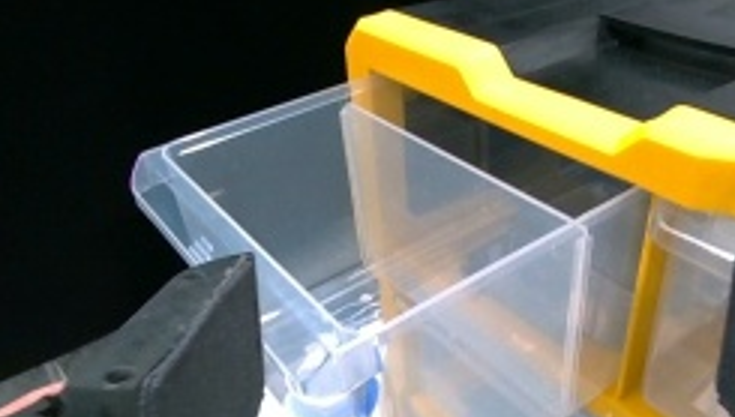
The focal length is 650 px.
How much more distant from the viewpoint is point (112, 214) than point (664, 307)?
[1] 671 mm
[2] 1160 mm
2
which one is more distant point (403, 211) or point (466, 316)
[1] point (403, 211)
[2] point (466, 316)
1
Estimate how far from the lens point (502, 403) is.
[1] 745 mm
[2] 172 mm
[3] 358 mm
2
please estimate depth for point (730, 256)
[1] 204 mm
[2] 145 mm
2
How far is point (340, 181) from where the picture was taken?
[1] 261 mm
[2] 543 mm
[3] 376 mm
1
